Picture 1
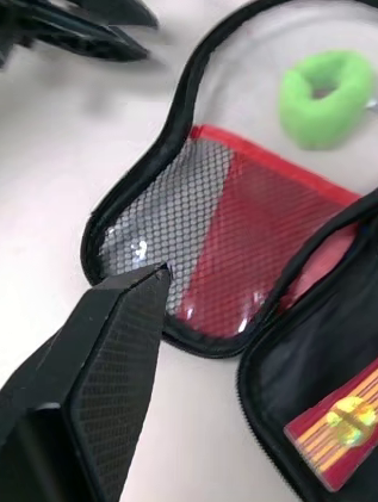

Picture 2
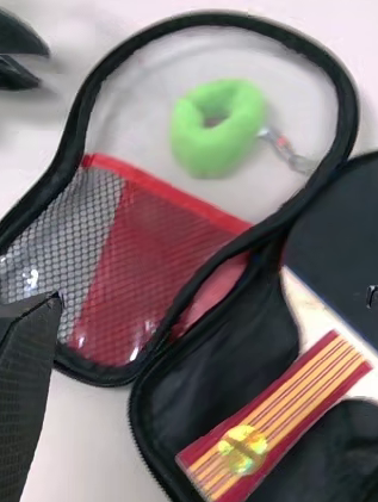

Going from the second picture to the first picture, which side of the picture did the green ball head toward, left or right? Right
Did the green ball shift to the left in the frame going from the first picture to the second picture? Yes
